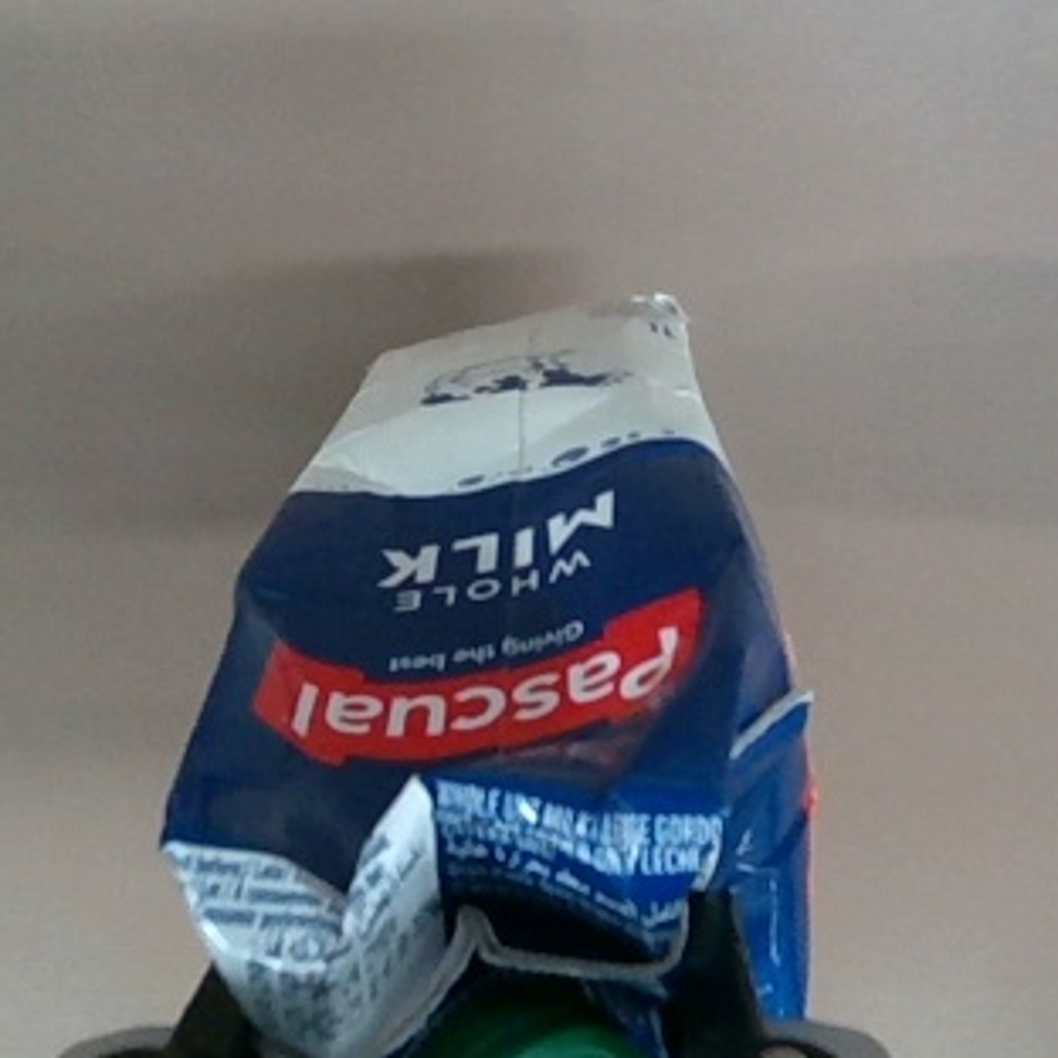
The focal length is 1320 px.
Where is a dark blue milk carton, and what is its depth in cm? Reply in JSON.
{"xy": [503, 723], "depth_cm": 14.9}
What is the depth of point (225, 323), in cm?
43.4
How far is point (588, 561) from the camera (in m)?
0.180
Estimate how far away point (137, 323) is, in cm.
43.6
